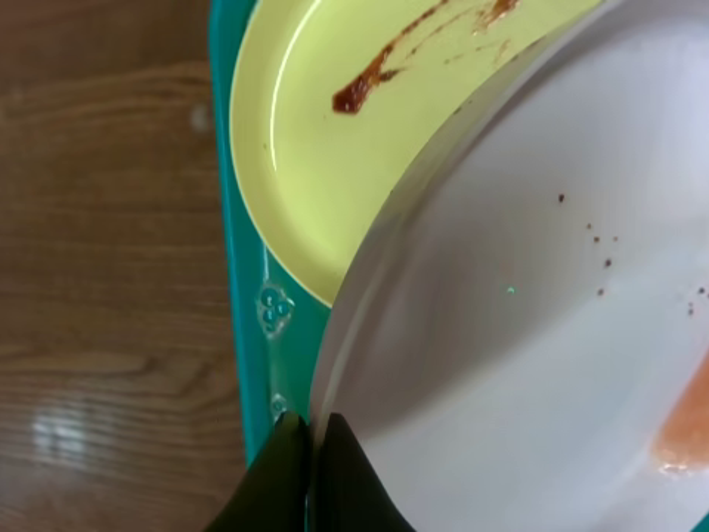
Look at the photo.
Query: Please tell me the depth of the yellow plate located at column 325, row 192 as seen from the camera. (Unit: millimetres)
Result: 226 millimetres.
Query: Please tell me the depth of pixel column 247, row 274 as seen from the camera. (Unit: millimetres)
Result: 238 millimetres.
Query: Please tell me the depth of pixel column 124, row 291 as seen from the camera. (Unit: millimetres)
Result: 270 millimetres.
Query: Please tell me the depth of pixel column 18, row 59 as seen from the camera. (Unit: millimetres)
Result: 276 millimetres.
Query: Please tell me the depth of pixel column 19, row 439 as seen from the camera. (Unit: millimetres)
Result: 306 millimetres.
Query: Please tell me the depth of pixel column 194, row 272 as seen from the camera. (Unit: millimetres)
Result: 256 millimetres.
